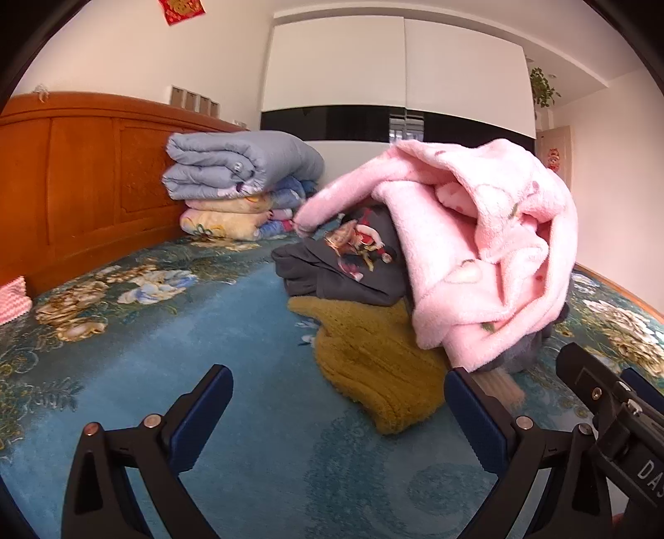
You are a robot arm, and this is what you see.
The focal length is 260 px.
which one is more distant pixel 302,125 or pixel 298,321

pixel 302,125

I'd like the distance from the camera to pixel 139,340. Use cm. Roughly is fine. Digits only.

28

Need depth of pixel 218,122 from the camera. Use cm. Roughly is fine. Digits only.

104

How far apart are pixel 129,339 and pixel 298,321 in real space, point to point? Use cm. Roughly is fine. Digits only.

26

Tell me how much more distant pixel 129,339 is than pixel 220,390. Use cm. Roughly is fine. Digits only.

19

